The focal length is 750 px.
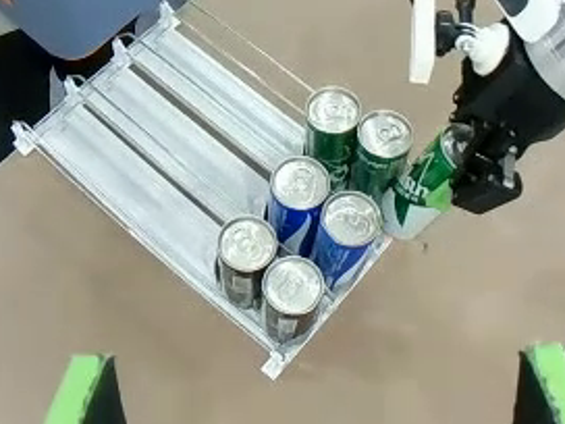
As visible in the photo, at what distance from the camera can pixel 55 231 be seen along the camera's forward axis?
30.06 inches

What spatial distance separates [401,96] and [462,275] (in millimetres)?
224

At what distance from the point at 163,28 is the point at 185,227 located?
256 millimetres

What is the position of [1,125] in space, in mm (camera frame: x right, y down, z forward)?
(-447, -129, 1124)

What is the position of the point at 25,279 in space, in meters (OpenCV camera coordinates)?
(-0.264, 0.073, 0.741)

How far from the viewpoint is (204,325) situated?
737mm

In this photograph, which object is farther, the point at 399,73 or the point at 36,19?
the point at 399,73

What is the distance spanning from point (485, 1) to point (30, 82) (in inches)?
25.80

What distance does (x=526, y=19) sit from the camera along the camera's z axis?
0.473m

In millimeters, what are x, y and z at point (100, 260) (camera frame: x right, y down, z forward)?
(-187, 52, 756)

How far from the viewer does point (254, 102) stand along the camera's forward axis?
83.2 cm

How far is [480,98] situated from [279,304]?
0.237m

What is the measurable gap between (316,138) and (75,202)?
27.5cm

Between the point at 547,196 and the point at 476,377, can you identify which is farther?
the point at 547,196

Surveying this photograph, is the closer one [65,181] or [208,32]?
[65,181]

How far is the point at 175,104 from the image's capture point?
0.830 meters

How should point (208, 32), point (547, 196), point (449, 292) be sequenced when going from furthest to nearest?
point (208, 32) → point (547, 196) → point (449, 292)

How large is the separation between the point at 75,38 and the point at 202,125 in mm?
242

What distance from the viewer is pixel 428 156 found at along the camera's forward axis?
0.626m

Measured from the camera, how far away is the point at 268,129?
2.694ft

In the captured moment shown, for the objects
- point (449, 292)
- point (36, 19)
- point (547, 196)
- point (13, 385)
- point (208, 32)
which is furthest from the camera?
point (208, 32)

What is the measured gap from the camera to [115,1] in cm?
60.0

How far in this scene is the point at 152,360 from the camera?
28.38 inches
